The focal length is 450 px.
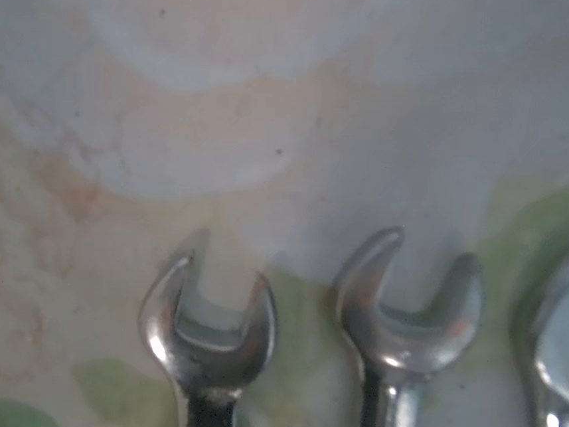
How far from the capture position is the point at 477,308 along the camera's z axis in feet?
0.301

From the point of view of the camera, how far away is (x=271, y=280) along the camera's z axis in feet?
0.293

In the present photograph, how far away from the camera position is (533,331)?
9.4 centimetres

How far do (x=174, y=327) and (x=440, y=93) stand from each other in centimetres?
6.3

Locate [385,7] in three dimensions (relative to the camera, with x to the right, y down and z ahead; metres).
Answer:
(0.015, -0.031, 0.085)

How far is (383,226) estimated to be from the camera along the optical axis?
90 mm

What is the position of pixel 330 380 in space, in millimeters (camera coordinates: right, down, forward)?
(9, 33, 93)

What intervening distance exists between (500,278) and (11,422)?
0.352 feet

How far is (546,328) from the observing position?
0.093 metres

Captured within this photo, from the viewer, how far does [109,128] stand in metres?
0.082

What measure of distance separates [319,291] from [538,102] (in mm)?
47

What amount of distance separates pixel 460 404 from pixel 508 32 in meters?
0.065

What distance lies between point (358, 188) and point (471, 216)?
0.021 metres

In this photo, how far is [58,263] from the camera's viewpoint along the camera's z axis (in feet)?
0.277

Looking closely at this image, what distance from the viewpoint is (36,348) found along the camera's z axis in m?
0.086

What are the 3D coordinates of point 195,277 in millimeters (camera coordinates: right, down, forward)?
(-18, 12, 88)

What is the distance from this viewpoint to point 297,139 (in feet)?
0.283

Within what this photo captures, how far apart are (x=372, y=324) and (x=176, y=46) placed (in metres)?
0.060
